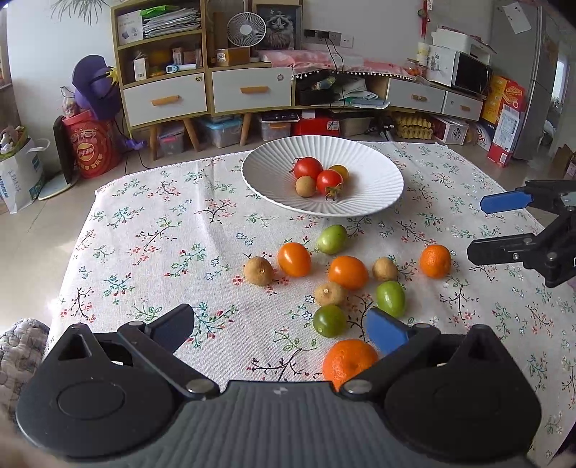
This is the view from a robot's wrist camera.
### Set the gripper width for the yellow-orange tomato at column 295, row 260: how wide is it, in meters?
0.030

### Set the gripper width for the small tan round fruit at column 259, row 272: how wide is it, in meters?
0.027

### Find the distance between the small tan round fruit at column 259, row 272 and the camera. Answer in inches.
9.3

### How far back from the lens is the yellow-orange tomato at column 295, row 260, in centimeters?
24.2

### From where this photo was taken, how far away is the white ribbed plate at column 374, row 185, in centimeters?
32.7

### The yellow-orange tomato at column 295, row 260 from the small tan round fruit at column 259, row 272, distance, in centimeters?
3.4

